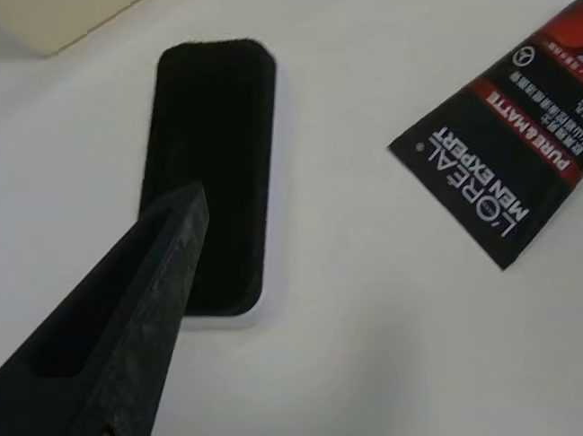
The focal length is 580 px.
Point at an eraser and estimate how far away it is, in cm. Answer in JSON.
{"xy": [213, 169], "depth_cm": 24.6}
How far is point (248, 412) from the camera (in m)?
0.246
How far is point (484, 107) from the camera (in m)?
0.247
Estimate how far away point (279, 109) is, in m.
0.286
